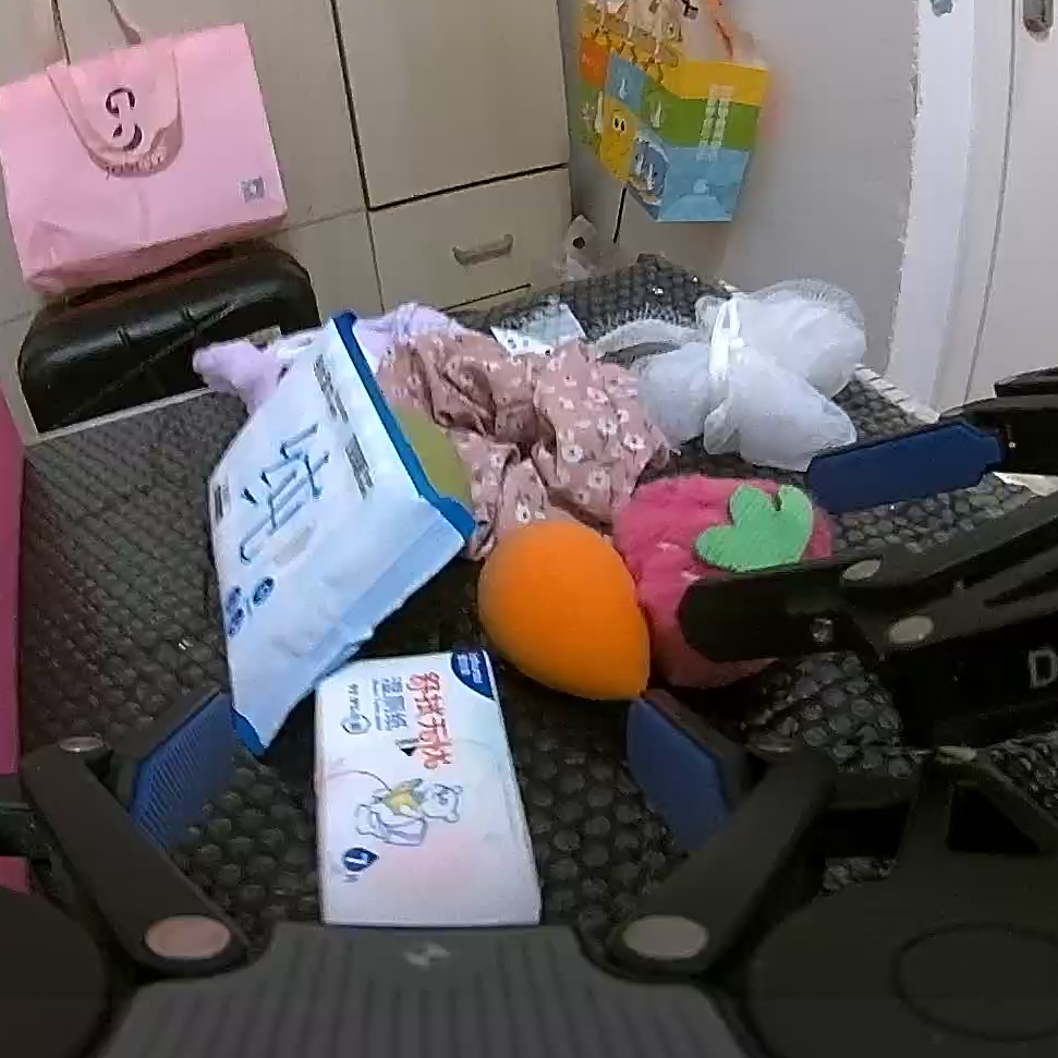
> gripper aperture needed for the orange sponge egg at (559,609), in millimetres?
To grasp the orange sponge egg at (559,609), the gripper must open about 40 millimetres.
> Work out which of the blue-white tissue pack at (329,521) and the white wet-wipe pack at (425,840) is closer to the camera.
In the comparison between the blue-white tissue pack at (329,521) and the white wet-wipe pack at (425,840), the closer to the camera is the white wet-wipe pack.
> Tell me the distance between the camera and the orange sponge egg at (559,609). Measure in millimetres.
From the viewpoint of this photo, the orange sponge egg at (559,609) is 195 millimetres away.
